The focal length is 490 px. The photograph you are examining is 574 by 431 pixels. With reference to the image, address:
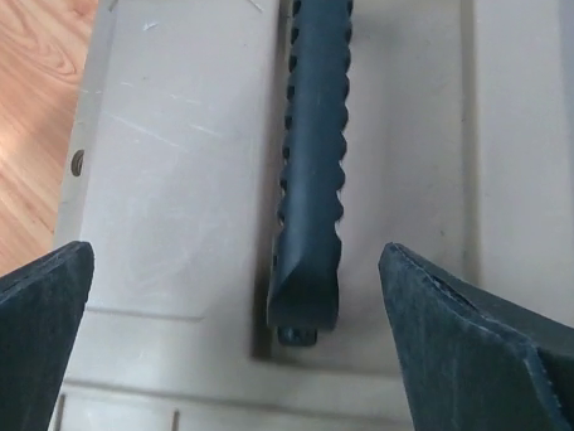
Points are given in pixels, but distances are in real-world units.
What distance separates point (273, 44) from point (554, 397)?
0.552 feet

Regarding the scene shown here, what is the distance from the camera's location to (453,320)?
0.101 m

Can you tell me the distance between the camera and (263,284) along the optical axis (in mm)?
184

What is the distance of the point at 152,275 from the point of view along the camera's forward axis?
188 mm

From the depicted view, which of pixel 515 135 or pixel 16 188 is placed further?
pixel 16 188

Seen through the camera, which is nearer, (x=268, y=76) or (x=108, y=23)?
(x=268, y=76)

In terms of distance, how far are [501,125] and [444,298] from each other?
4.03 inches

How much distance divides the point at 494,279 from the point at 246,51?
0.129 meters

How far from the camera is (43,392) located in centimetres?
11.7

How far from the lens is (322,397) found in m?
0.170

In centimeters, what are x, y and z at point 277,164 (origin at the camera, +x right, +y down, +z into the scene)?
(-0.4, -2.0, 19.5)

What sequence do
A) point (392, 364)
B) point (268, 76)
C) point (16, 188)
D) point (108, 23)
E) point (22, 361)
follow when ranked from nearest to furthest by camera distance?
point (22, 361)
point (392, 364)
point (268, 76)
point (108, 23)
point (16, 188)

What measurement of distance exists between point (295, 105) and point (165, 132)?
0.070 meters

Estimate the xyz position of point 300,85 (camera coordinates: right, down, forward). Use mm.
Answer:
(4, -42, 155)

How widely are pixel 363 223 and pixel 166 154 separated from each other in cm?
8.4

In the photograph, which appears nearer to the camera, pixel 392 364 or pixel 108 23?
pixel 392 364

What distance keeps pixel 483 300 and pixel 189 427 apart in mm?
119

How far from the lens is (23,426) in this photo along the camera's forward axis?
10.7cm

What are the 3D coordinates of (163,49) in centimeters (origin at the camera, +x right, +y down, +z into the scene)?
(-5.4, -7.3, 20.8)

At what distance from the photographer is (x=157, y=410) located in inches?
6.95

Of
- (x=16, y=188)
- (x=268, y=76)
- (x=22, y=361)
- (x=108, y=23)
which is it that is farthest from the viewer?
(x=16, y=188)

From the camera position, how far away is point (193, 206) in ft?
0.627

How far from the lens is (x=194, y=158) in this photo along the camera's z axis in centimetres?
19.5
